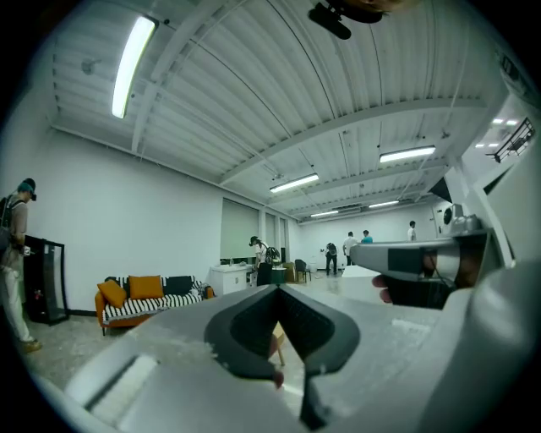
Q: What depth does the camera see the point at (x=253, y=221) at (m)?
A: Approx. 4.195 m.
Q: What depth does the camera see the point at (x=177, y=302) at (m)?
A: Approx. 1.380 m.
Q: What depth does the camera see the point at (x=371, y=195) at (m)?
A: Approx. 3.880 m.
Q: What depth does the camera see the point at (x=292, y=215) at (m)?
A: Approx. 5.380 m.
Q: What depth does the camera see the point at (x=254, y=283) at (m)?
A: Approx. 2.870 m.
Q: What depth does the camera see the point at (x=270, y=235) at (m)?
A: Approx. 4.904 m.
